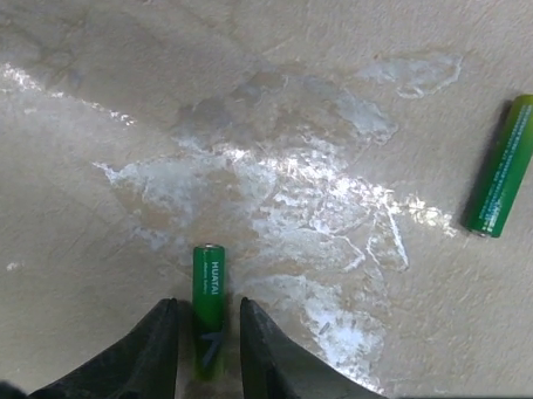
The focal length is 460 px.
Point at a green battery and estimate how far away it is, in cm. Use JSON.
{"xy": [496, 192], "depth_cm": 13.8}
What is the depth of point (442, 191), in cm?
14.6
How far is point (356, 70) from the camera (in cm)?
14.2
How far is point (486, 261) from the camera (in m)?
0.149
